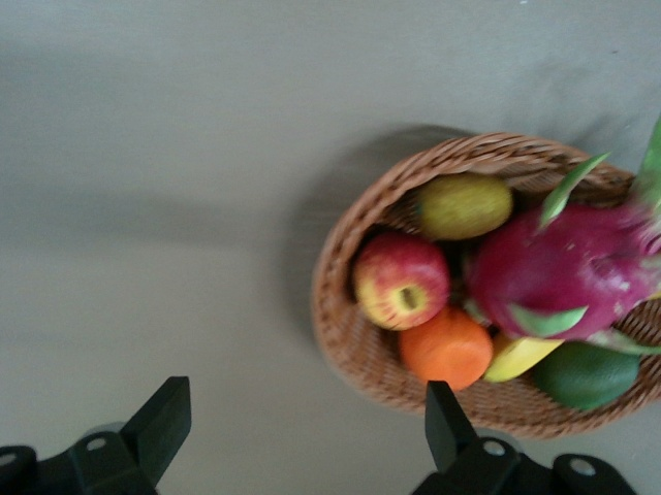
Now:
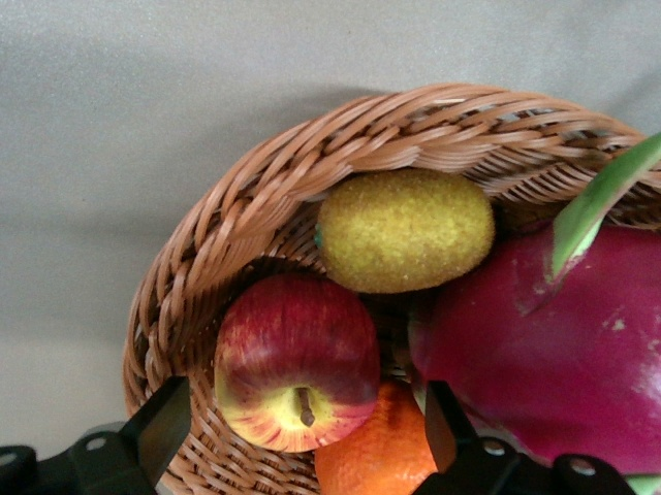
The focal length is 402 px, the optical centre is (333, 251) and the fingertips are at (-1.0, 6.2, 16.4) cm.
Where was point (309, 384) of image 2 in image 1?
[414, 286]
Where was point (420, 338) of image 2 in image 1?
[471, 266]
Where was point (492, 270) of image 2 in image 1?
[511, 226]
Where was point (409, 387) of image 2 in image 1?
[459, 302]
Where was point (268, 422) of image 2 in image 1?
[391, 307]
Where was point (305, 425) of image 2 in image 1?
[409, 311]
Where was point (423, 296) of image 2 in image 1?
[474, 242]
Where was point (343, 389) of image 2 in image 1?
[431, 289]
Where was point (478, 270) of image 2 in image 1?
[503, 226]
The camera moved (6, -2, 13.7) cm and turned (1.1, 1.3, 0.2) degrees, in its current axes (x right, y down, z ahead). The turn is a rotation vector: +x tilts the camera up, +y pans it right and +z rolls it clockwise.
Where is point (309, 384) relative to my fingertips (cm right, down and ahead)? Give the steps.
Same point in image 1: (414, 286)
Lens distortion: small
Corrected for the turn = (414, 286) rotated by (-1.1, -1.3, -0.2) degrees = (405, 293)
Disparity in x = 405 − 309 = 96 px
Pixels from centre = 405 − 333 = 72 px
Depth = (focal length × move right − pixels from centre × move ahead) / disparity = (402 × 6 − 72 × 13.7) / 96 = (2412 − 986.4) / 96 = 1425.6 / 96 = 14.8 cm
Right of the camera = (x − centre x) × depth / focal length = (309 − 333) × 14.8 / 402 = -0.9 cm
Down from the camera = (y − centre y) × depth / focal length = (384 − 251) × 14.8 / 402 = 4.9 cm
From the fingertips = (right, down, depth) − fingertips = (-0.9, 4.9, 14.8) − (-1.0, 6.2, 16.4) = (0.1, -1.3, -1.6) cm
Would the fingertips close on that exact spot? maybe
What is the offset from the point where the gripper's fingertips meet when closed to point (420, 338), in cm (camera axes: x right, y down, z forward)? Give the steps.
Same point in image 1: (471, 266)
Lens distortion: small
Corrected for the turn = (471, 266) rotated by (-1.1, -1.3, -0.2) degrees = (461, 273)
Disparity in y = 273 − 338 = -65 px
Pixels from centre = 273 − 251 = 22 px
Depth = (focal length × move down − pixels from centre × move ahead) / disparity = (402 × (-2) − 22 × 13.7) / (-65) = (-804 − 301.4) / (-65) = -1105.4 / (-65) = 17.0 cm
Right of the camera = (x − centre x) × depth / focal length = (420 − 333) × 17.0 / 402 = 3.7 cm
Down from the camera = (y − centre y) × depth / focal length = (338 − 251) × 17.0 / 402 = 3.7 cm
From the fingertips = (right, down, depth) − fingertips = (3.7, 3.7, 17.0) − (-1.0, 6.2, 16.4) = (4.7, -2.5, 0.6) cm
Would the fingertips close on that exact spot? no
